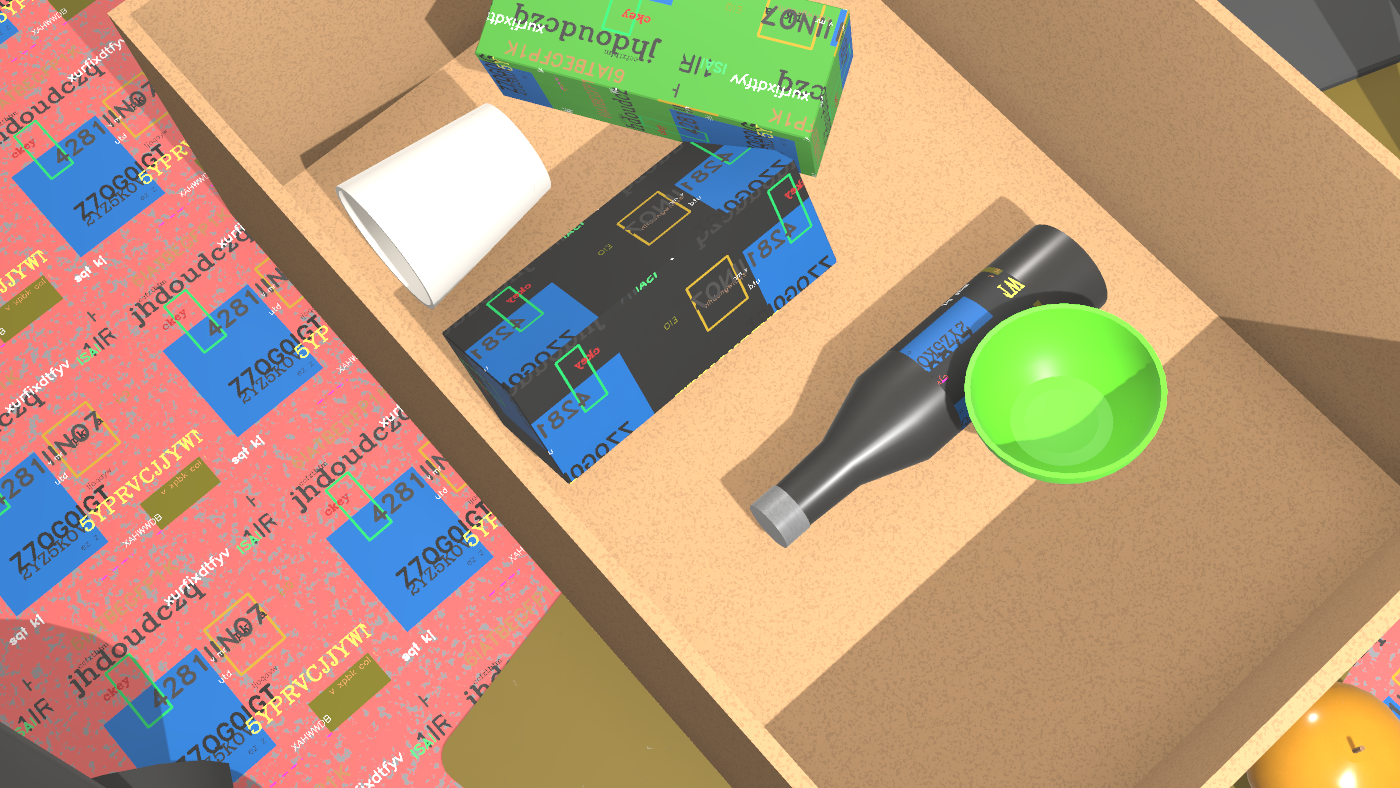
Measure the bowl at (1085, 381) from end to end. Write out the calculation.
True size ≈ 10.1 cm
Endpoints: (979, 435), (1152, 349)
Apparent size = √((1152 - 979)² + (435 - 349)²) = 193 px
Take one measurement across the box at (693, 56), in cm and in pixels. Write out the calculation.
True size ≈ 19.4 cm
Endpoints: (491, 4), (840, 95)
Apparent size = √((840 - 491)² + (95 - 4)²) = 361 px
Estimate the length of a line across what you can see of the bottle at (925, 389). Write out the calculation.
True size ≈ 23.6 cm
Endpoints: (765, 529), (1085, 251)
Apparent size = √((1085 - 765)² + (529 - 251)²) = 424 px
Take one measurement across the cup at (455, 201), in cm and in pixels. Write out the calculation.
True size ≈ 7.2 cm
Endpoints: (410, 145), (492, 247)
Apparent size = √((492 - 410)² + (247 - 145)²) = 131 px
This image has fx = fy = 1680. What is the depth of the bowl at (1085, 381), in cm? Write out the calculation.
Distance from the camera = focal length × true size / apparent size = 1680 × 10.1 / 193 = 87.9 cm
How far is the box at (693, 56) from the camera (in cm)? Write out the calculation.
Distance from the camera = focal length × true size / apparent size = 1680 × 19.4 / 361 = 90.3 cm
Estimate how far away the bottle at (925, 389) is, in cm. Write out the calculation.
Distance from the camera = focal length × true size / apparent size = 1680 × 23.6 / 424 = 93.5 cm
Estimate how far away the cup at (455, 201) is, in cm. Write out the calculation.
Distance from the camera = focal length × true size / apparent size = 1680 × 7.2 / 131 = 92.3 cm
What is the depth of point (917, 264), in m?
0.990
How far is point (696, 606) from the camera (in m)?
0.922
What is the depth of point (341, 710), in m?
0.908
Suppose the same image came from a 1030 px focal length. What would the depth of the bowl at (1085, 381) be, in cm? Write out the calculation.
Distance from the camera = focal length × true size / apparent size = 1030 × 10.1 / 193 = 53.9 cm
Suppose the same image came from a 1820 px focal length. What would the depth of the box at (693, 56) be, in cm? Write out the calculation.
Distance from the camera = focal length × true size / apparent size = 1820 × 19.4 / 361 = 97.8 cm
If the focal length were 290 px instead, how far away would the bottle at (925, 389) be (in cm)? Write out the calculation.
Distance from the camera = focal length × true size / apparent size = 290 × 23.6 / 424 = 16.1 cm
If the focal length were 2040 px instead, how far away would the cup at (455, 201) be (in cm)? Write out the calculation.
Distance from the camera = focal length × true size / apparent size = 2040 × 7.2 / 131 = 112.1 cm
